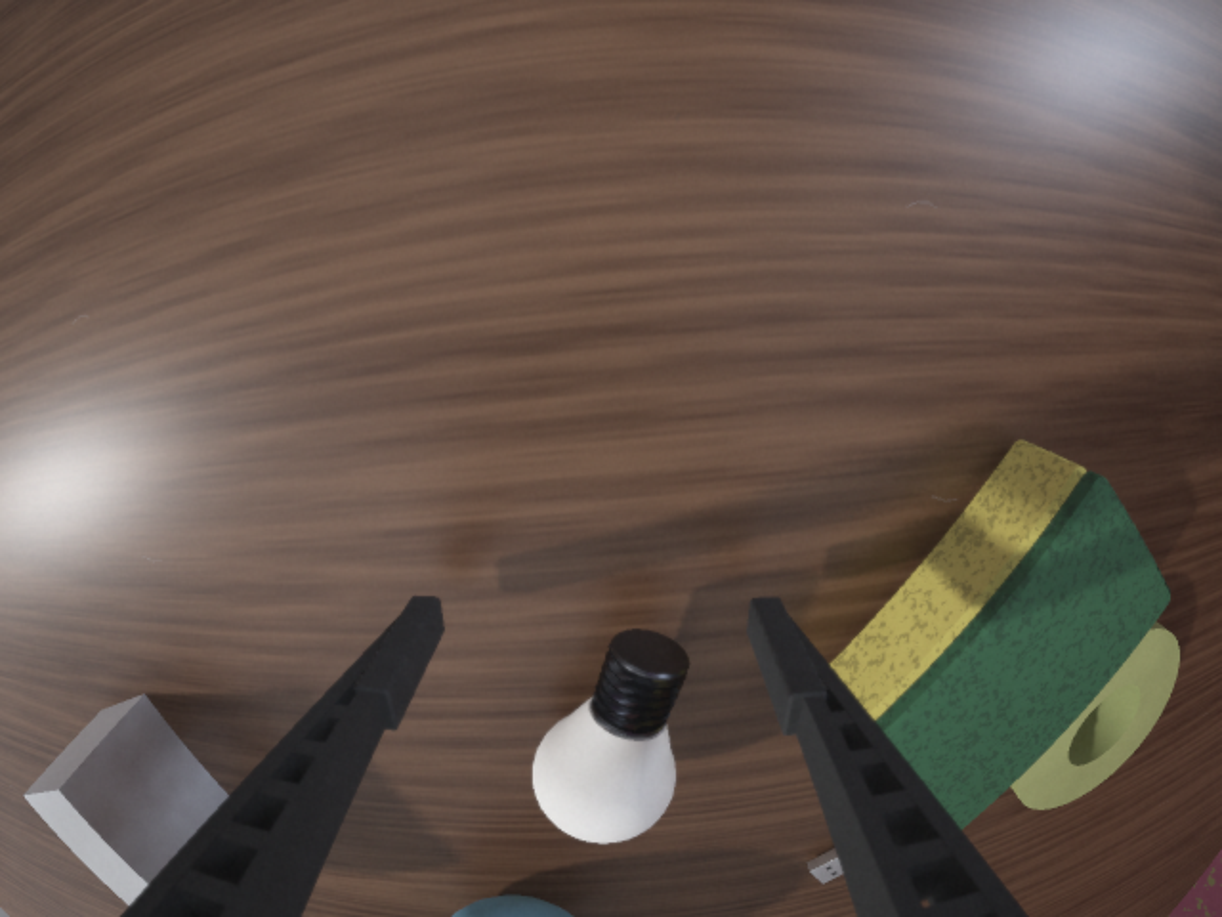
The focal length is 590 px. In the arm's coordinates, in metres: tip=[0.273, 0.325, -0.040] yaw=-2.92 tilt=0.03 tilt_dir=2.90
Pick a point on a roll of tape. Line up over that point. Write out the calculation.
Roll of tape: pixel (1106, 726)
Where the gripper would land: (594, 589)
Gap right in the image ≈ 0.170 m
Gap up in the image ≈ -0.064 m
Image right, in the arm's axes = (cos(yaw), sin(yaw)) = (cos(-2.92), sin(-2.92)) = (-0.976, -0.220)
Image up, in the arm's axes = (-sin(yaw), cos(yaw)) = (0.220, -0.976)
Move = gap right × image right + gap up × image up = 0.170 × (-0.976, -0.220) + (-0.064) × (0.220, -0.976) = (-0.180, 0.025) m
Goal = tip + move = (0.273, 0.325) + (-0.180, 0.025) = (0.093, 0.350) m
Distance to move = √((-0.180)² + 0.025²) = 0.182 m
Lined up before the move (within 0.02 m)? 0.182 ≥ 0.02, so no
